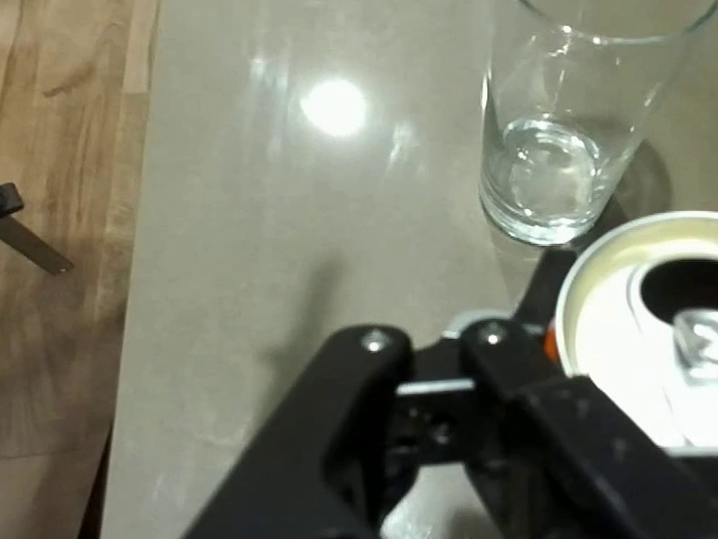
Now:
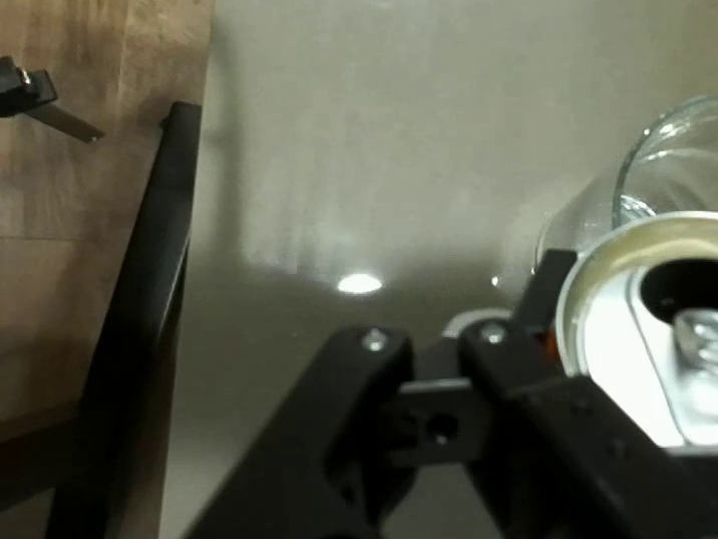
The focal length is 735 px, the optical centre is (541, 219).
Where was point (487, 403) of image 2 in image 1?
on the gripper
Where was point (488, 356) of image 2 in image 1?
on the gripper
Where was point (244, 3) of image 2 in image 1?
[185, 12]
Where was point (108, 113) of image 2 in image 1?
[87, 317]
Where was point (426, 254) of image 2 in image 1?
[371, 197]
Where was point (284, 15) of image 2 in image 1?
[222, 18]
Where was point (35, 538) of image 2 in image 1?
out of view
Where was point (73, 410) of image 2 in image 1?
out of view
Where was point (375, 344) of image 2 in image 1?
on the gripper
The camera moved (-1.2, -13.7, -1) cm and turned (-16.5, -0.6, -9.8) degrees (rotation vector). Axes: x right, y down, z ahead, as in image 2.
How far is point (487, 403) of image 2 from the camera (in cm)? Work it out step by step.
Match in image 1: it moves with the camera, so can't triangulate
Estimated depth ≈ 11.4 cm
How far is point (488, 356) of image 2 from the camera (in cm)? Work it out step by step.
Match in image 1: it moves with the camera, so can't triangulate
Estimated depth ≈ 11.6 cm
